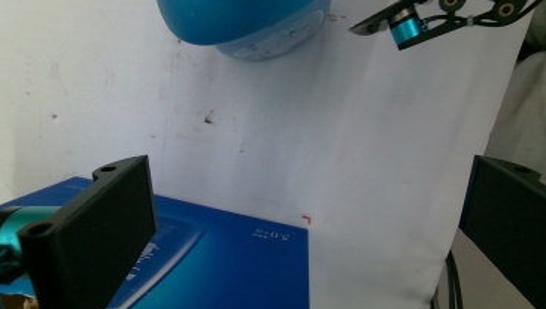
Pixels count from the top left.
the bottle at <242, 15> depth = 12.9 cm.
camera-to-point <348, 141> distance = 30.2 cm.
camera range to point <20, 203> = 26.1 cm.
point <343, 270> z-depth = 33.3 cm.
